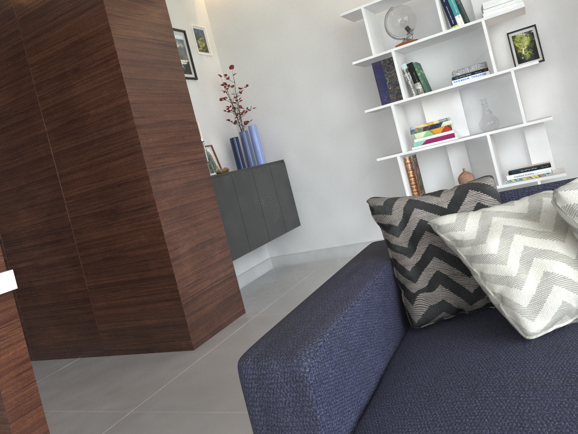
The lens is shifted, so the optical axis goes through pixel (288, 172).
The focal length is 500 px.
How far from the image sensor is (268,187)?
12.8 feet

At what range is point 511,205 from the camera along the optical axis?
140 centimetres

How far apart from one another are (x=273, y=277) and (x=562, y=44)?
2.68m

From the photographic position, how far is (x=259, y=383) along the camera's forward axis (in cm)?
99

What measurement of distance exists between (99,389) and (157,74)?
1.75 metres

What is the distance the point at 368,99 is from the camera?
3892 millimetres

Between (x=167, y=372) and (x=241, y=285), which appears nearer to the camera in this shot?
(x=167, y=372)

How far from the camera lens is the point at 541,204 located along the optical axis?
54.6 inches

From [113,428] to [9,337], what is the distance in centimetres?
76

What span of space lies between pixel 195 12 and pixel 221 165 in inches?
53.2

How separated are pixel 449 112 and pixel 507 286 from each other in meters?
2.58

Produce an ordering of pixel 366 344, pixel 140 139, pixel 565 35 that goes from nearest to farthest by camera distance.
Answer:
pixel 366 344
pixel 140 139
pixel 565 35

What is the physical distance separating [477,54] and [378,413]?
9.90ft

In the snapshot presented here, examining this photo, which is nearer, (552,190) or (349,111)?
(552,190)

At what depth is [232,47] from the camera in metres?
4.37

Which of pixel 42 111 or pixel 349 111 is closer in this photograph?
pixel 42 111

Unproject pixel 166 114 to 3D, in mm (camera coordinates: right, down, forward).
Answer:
(-731, -342, 2968)

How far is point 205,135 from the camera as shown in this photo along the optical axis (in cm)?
402

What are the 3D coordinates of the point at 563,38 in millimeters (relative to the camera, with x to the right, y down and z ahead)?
(1800, -876, 3268)

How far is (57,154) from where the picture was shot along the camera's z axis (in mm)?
3023

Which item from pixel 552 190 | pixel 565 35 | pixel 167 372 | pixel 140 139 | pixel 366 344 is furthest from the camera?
pixel 565 35

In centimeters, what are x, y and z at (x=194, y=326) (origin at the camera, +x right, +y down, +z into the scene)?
(-53, 86, 279)

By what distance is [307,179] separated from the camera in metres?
4.21
